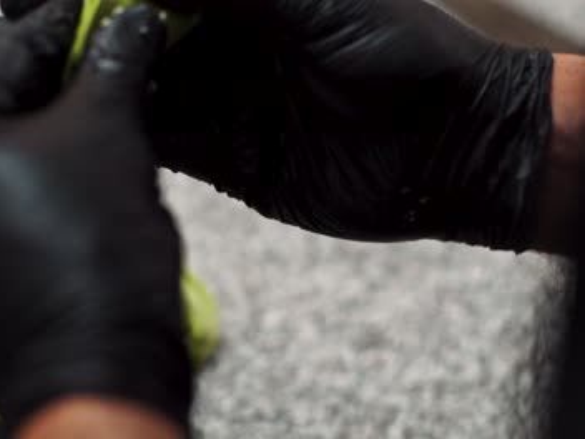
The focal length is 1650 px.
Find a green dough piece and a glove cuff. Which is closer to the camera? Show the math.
Green dough piece: at (200, 320), depth ≈ 73.2 cm
Glove cuff: at (496, 150), depth ≈ 60.5 cm
Comparison: 60.5 < 73.2
Closer to the camera: glove cuff
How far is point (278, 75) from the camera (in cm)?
59.3
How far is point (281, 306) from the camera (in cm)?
76.8
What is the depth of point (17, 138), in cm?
48.5
